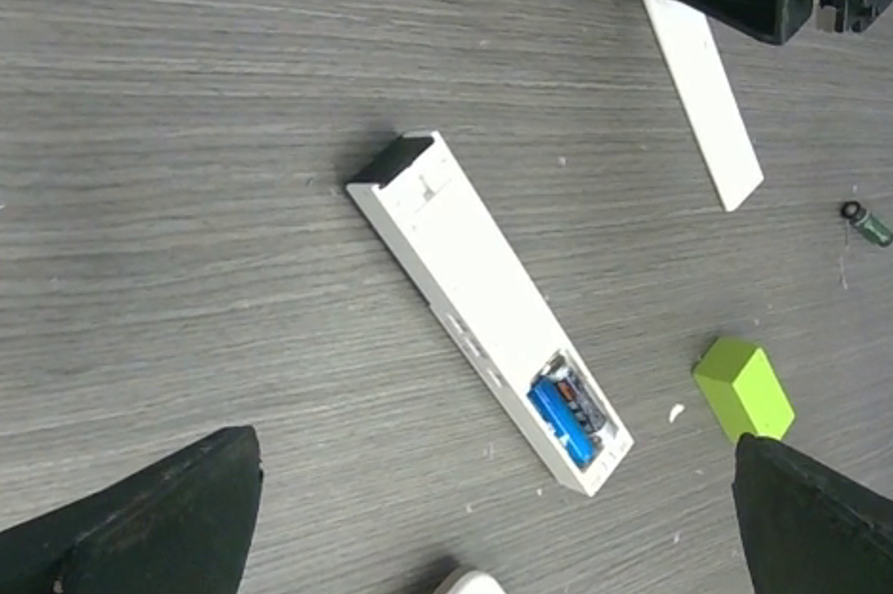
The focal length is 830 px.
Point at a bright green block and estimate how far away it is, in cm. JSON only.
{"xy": [745, 389], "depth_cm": 36.8}
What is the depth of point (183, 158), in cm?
23.2
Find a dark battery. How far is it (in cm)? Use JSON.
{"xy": [865, 225], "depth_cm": 44.4}
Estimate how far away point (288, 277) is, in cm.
25.6
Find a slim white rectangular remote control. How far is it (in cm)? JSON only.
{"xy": [471, 296], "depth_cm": 27.2}
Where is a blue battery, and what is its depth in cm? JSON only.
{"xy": [556, 421], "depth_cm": 30.4}
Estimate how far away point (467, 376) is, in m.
0.30
